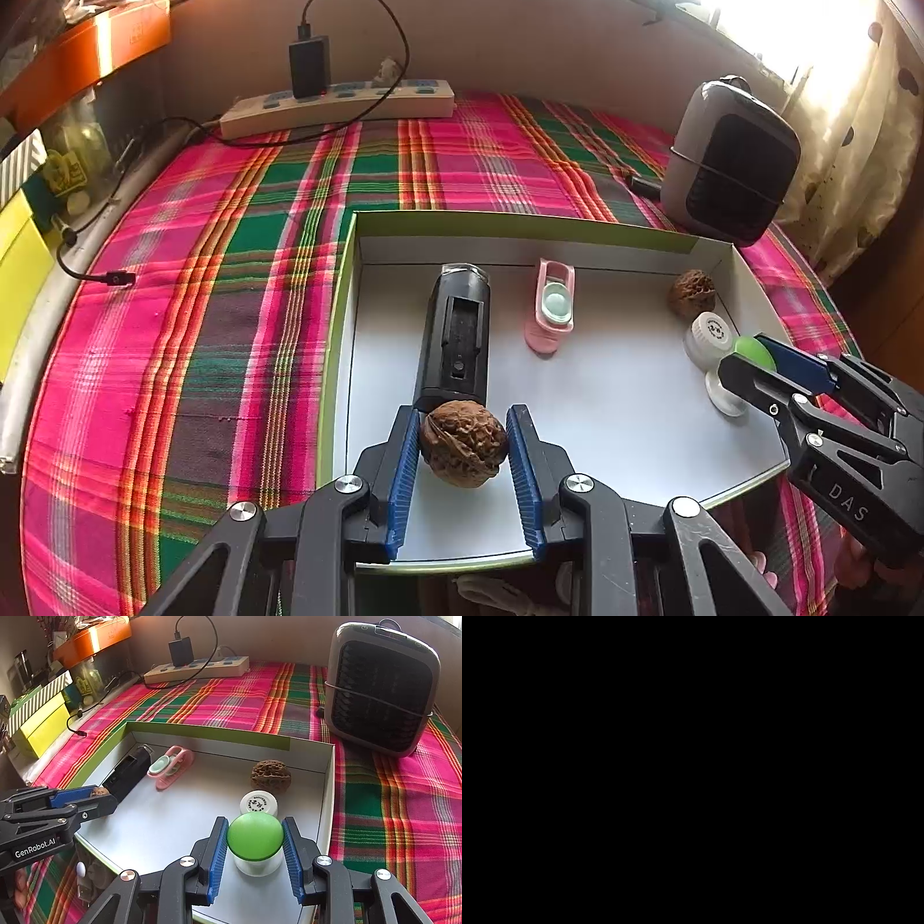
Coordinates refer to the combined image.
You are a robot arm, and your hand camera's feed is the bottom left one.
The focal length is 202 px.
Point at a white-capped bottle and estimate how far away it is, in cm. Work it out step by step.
Pixel: (258, 803)
Edge pixels: (240, 801), (277, 804)
Size in pixels = √((277 - 240)² + (804 - 801)²) = 37 px
True size ≈ 2.7 cm
Depth = focal length · true size / size in pixels = 202 · 2.7 / 37 = 14.7 cm
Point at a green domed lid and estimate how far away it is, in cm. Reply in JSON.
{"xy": [256, 837], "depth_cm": 10.9}
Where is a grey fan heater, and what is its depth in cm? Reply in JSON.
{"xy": [382, 690], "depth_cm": 14.6}
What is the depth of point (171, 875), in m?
0.068
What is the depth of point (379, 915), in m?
0.047
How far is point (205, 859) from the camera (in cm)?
8.0
